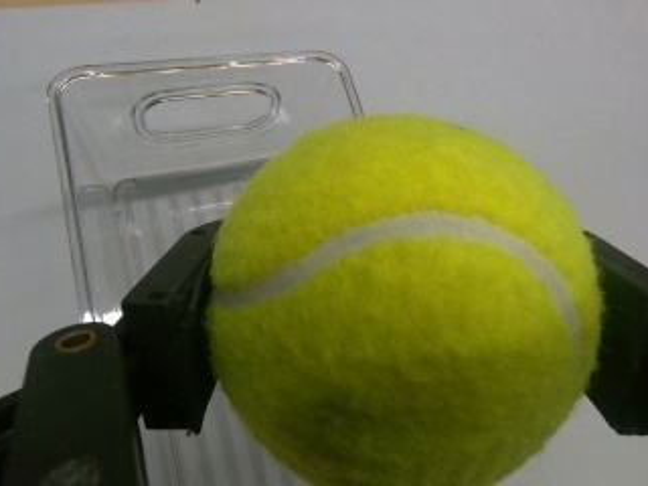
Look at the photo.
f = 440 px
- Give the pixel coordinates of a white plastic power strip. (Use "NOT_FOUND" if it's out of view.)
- NOT_FOUND
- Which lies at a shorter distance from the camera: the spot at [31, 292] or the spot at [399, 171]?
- Of the spot at [31, 292] and the spot at [399, 171], nearest the camera position is the spot at [399, 171].
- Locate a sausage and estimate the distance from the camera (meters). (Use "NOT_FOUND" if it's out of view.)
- NOT_FOUND
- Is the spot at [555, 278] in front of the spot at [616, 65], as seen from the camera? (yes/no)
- Yes.
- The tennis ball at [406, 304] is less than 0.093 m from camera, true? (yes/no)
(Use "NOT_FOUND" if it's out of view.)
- Yes.
